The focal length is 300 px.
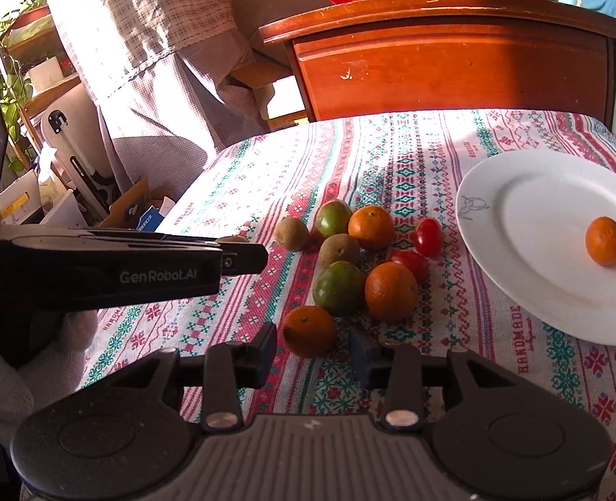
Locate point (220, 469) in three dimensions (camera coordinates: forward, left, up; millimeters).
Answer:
(41, 15, -37)

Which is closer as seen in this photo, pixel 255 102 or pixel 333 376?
pixel 333 376

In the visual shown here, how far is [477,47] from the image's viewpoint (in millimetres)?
263

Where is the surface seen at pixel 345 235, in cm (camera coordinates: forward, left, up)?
(20.2, -2.5, 1.0)

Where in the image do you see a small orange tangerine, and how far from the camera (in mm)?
[309,331], 144 mm

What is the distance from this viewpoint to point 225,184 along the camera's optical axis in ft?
1.201

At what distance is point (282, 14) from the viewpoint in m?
0.632

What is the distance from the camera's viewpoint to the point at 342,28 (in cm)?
30.3

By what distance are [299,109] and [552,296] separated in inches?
20.33

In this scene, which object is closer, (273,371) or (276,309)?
(273,371)

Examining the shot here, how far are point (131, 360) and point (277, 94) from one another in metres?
0.505

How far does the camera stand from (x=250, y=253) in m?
0.160

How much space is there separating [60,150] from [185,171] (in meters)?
0.377

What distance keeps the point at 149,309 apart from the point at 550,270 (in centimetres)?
30.4

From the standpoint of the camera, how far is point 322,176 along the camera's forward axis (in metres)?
0.309

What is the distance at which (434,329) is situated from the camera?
0.512ft

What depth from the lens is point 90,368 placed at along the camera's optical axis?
7.87 inches

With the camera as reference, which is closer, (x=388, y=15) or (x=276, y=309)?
(x=276, y=309)
